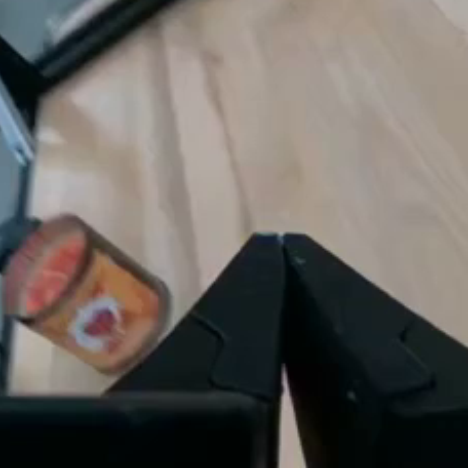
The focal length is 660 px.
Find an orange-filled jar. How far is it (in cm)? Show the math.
Position in the image: (81, 294)
Opposite edges: (52, 340), (120, 250)
Size in the image = √((120 − 52)² + (340 − 250)²) = 113 px
True size ≈ 7.0 cm
Distance = focal length × true size ÷ size in the image = 660 × 7.0 ÷ 113 = 40.9 cm
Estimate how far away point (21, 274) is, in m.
0.44
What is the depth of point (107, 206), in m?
0.59
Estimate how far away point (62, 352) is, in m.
0.50
